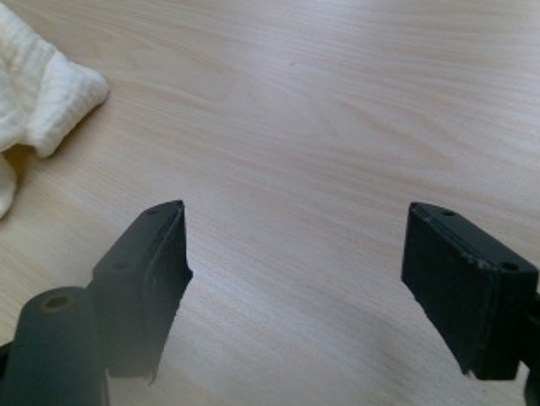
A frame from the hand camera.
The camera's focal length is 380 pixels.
**Question:** Figure out whether the point at (494,178) or the point at (468,322) is nearer the camera.
**Answer:** the point at (468,322)

**Question:** What distance separates the point at (251,26) from the camera?
**Answer:** about 25.9 centimeters

**Question:** Where along the depth axis is the point at (100,54), counting from the camera?
**Answer:** about 26.0 centimeters

**Question:** Quick sanity check: the point at (114,147) more than 16 centimeters out from the camera?
**Answer:** yes

